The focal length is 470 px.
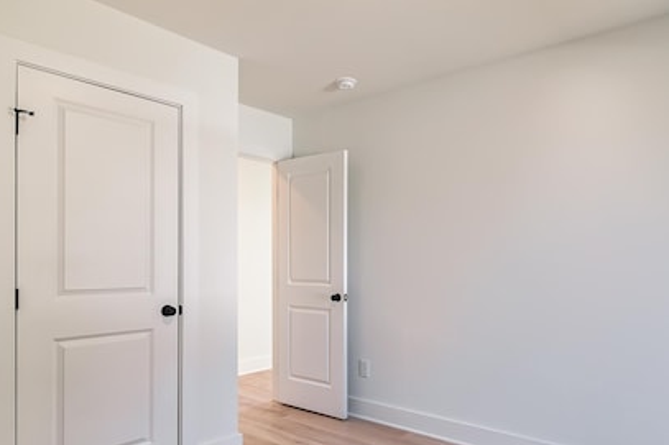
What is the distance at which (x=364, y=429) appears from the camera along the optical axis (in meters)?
3.35

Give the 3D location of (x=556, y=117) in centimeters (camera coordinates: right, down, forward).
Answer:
(135, -63, 272)

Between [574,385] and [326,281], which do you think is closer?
[574,385]

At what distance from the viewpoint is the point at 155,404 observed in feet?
8.70

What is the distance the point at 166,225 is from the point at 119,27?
1.05 meters

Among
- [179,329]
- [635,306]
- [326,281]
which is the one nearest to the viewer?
[635,306]

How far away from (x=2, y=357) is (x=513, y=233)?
2.71 m

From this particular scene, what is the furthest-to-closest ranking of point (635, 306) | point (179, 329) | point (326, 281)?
1. point (326, 281)
2. point (179, 329)
3. point (635, 306)

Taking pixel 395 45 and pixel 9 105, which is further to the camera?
pixel 395 45

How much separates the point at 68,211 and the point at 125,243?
30 cm

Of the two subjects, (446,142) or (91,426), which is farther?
(446,142)

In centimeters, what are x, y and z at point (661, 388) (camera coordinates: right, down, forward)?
(174, 88, 217)

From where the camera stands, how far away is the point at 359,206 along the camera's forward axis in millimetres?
3816

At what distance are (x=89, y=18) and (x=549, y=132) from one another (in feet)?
8.33

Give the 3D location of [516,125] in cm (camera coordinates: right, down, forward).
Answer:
(117, -61, 289)

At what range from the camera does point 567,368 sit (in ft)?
8.30

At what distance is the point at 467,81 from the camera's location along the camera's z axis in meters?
3.18

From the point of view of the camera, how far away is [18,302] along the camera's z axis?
2290 millimetres

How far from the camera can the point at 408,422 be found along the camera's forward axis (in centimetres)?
330

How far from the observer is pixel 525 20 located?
250cm

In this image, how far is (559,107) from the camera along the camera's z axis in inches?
107

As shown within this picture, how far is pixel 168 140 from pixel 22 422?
5.13 feet

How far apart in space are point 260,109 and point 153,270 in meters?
1.93
